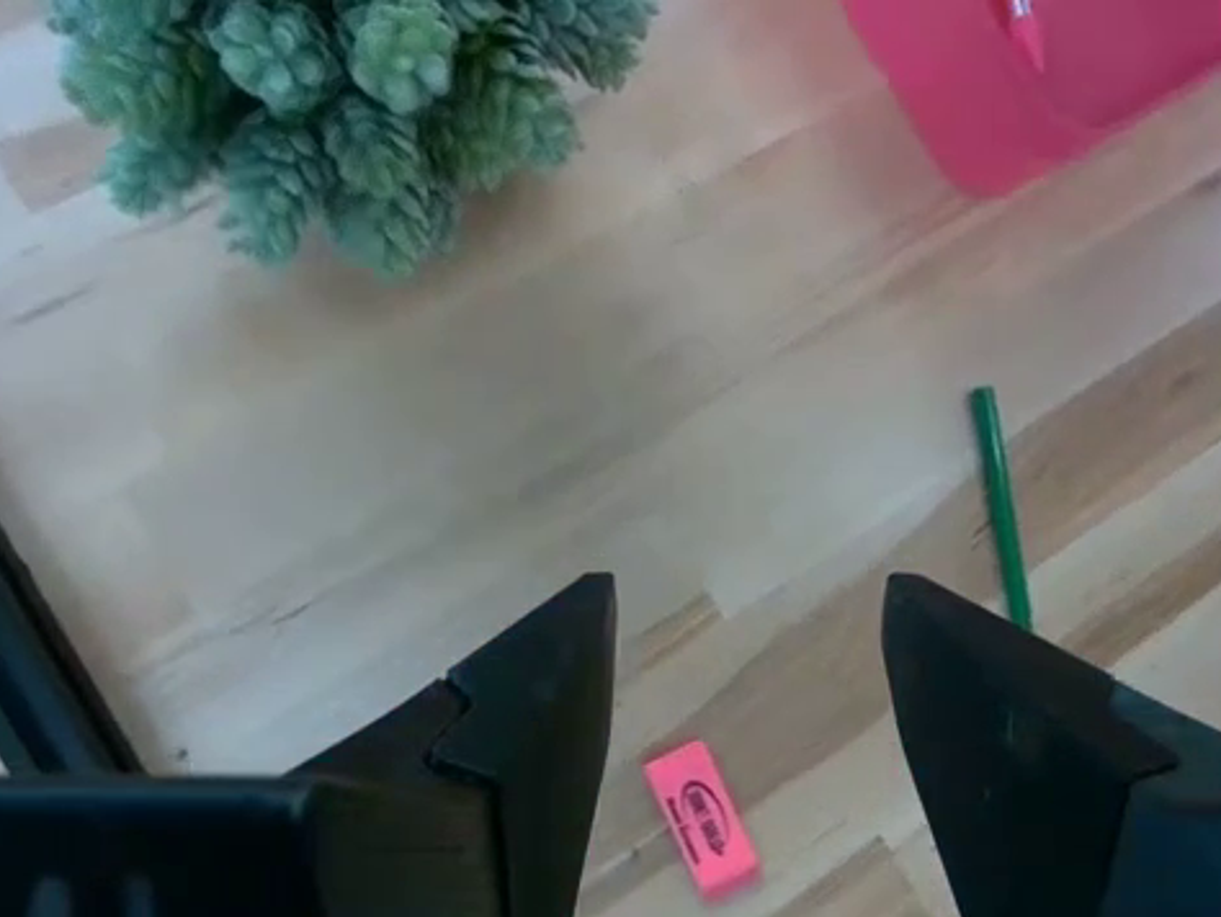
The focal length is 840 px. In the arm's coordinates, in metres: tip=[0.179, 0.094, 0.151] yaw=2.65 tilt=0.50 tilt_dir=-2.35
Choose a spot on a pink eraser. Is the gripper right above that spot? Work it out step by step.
Pink eraser: at (701, 817)
Where the gripper would land: (642, 595)
Offset right in the image ≈ 0.019 m
Offset up in the image ≈ -0.070 m
Image right, in the arm's axes = (cos(yaw), sin(yaw)) = (cos(2.65), sin(2.65)) = (-0.882, 0.472)
Image up, in the arm's axes = (-sin(yaw), cos(yaw)) = (-0.472, -0.882)
Move = offset right · image right + offset up · image up = 0.019 · (-0.882, 0.472) + (-0.070) · (-0.472, -0.882) = (0.016, 0.071) m
Target = tip + move = (0.179, 0.094) + (0.016, 0.071) = (0.195, 0.165) m
Length of the move = √(0.016² + 0.071²) = 0.073 m
Lined up (within 0.02 m)? 0.073 ≥ 0.02, so no
